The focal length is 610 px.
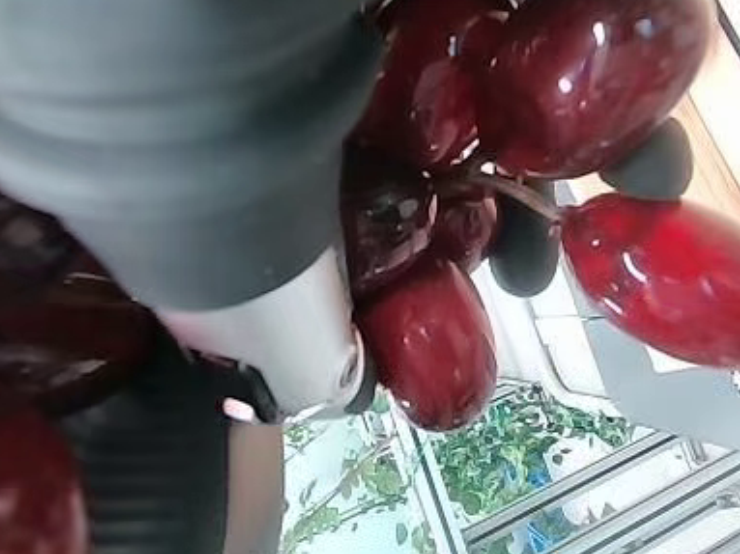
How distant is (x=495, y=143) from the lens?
10.3 cm

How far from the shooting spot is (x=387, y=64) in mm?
99

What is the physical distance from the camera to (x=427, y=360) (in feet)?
0.351

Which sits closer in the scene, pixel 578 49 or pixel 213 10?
pixel 213 10

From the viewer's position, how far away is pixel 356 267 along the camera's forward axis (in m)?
0.105

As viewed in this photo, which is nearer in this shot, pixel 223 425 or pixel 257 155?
pixel 257 155

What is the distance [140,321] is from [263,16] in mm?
60

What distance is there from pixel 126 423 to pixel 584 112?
0.081 metres

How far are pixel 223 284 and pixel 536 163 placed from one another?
0.188ft

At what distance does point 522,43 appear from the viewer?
0.087m

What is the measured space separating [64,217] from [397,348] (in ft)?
0.203

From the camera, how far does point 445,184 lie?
0.366 feet

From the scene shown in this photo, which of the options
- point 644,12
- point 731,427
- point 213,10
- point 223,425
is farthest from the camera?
point 731,427

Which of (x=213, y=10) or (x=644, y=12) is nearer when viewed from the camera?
(x=213, y=10)

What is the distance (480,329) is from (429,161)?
0.032 meters

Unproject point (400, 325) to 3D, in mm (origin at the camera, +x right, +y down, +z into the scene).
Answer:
(6, 9, 108)

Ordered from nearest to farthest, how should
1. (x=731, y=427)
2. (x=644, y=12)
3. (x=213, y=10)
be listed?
(x=213, y=10), (x=644, y=12), (x=731, y=427)

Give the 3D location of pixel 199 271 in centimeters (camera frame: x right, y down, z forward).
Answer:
(-1.7, -0.1, 6.4)

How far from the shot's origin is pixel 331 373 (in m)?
0.085

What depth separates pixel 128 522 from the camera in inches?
3.80

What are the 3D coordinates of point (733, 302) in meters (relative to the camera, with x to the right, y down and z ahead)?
(0.059, 0.004, 0.094)

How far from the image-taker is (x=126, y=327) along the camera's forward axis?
0.092m
